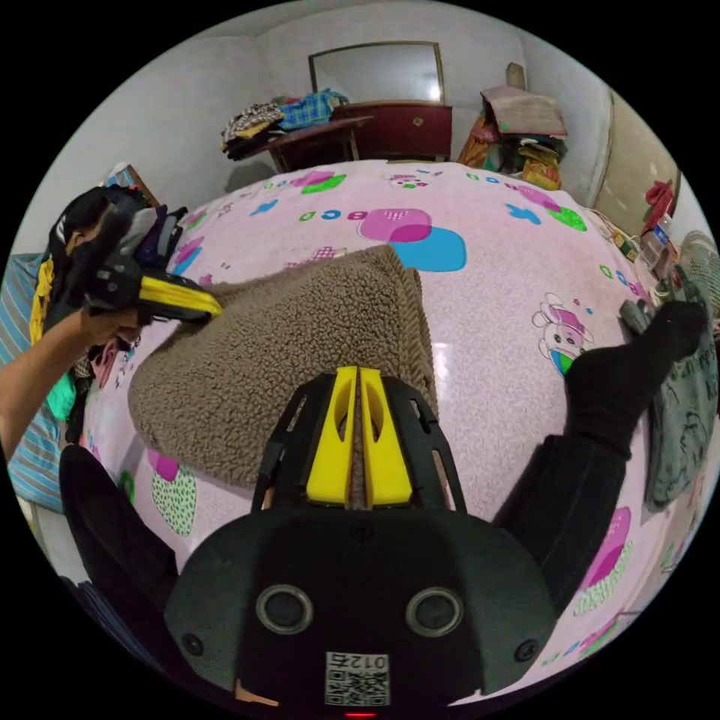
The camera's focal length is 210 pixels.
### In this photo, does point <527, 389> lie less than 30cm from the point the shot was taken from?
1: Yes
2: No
1

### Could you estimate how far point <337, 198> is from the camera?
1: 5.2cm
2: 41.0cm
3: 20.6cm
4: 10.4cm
2

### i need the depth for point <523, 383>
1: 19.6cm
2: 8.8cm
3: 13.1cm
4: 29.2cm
1

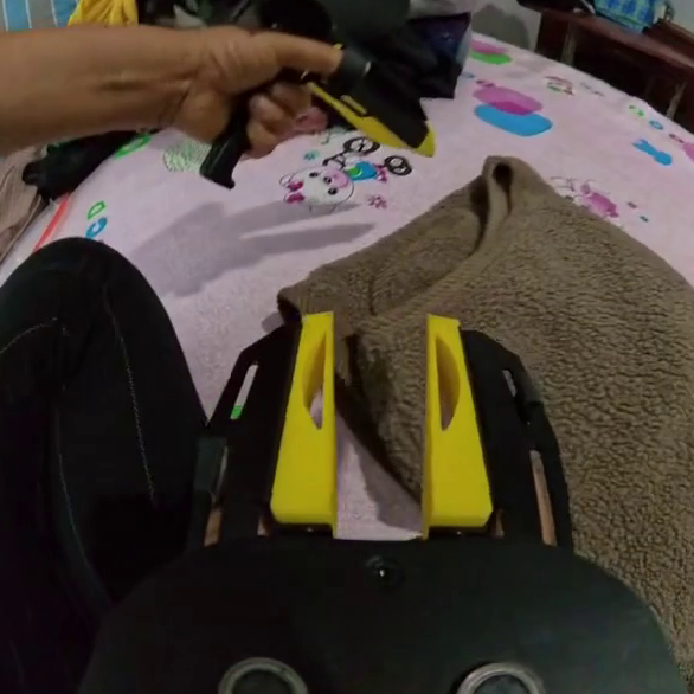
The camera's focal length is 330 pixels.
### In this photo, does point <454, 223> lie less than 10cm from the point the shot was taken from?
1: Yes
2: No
2

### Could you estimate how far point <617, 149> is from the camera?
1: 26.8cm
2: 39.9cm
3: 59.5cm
2

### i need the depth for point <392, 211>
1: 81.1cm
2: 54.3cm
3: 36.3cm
3

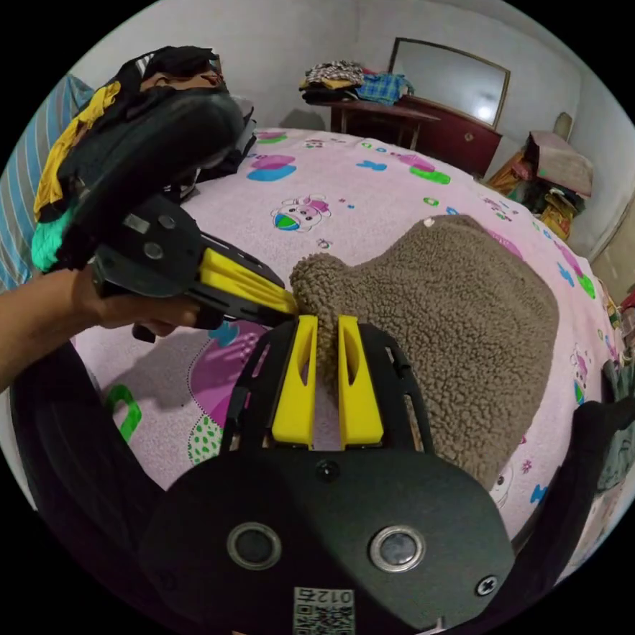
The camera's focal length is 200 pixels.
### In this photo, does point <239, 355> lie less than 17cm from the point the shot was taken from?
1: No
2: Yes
1

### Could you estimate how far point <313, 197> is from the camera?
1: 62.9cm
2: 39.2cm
2

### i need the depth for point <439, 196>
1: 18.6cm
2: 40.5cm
2

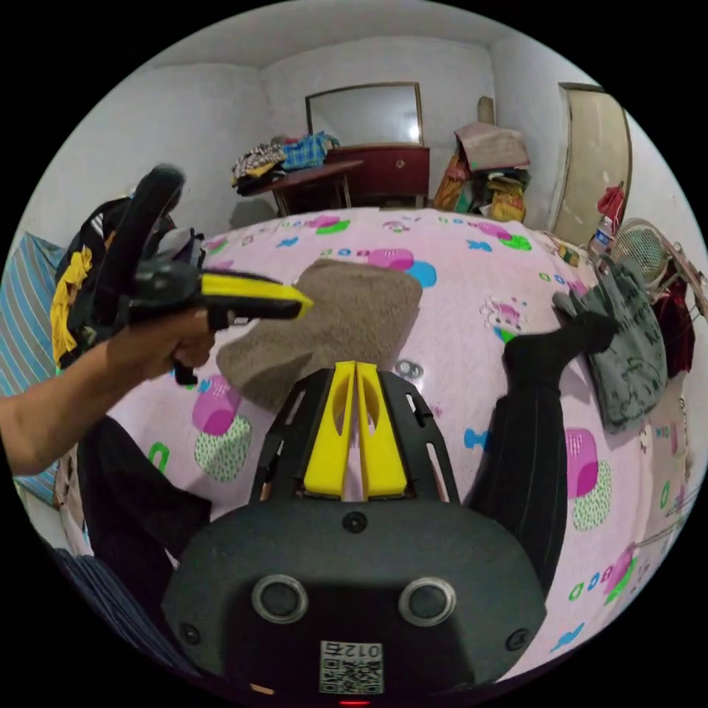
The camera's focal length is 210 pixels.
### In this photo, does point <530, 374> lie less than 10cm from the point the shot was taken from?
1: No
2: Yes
1

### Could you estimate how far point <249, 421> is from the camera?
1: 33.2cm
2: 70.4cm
1

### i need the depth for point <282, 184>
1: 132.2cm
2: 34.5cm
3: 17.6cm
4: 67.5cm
1

